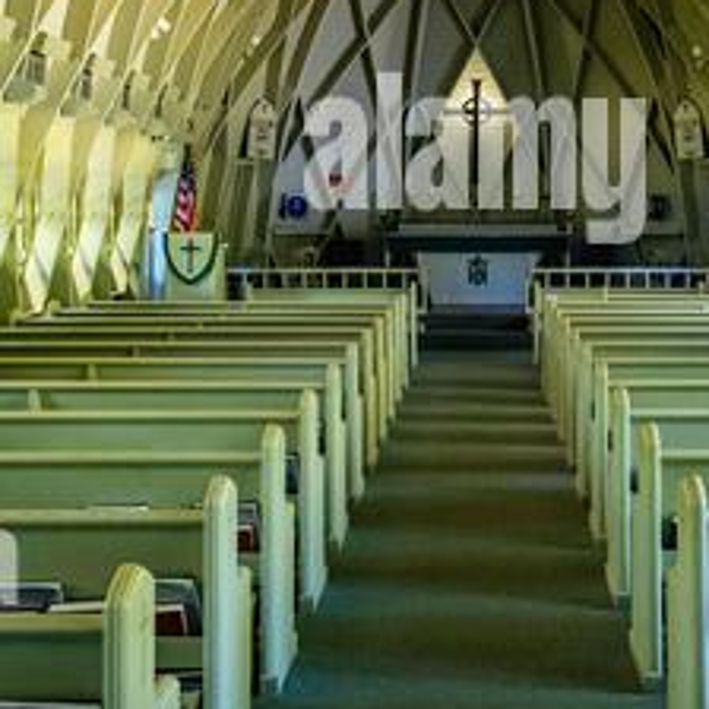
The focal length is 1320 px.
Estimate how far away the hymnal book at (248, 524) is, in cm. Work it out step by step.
Endpoints: (248, 501), (248, 554)
Real span ≈ 23.9 cm
Span in pixels = 554 − 501 = 53 px
Distance = focal length × real span ÷ span in pixels = 1320 × 23.9 ÷ 53 = 595.2 cm
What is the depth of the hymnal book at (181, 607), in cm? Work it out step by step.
Endpoints: (178, 577), (178, 637)
Real span ≈ 21.4 cm
Span in pixels = 637 − 577 = 60 px
Distance = focal length × real span ÷ span in pixels = 1320 × 21.4 ÷ 60 = 470.8 cm
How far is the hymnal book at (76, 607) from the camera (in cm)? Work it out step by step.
Endpoints: (51, 605), (104, 606)
Real span ≈ 17.7 cm
Span in pixels = √((104 − 51)² + (606 − 605)²) = 53 px
Distance = focal length × real span ÷ span in pixels = 1320 × 17.7 ÷ 53 = 440.8 cm
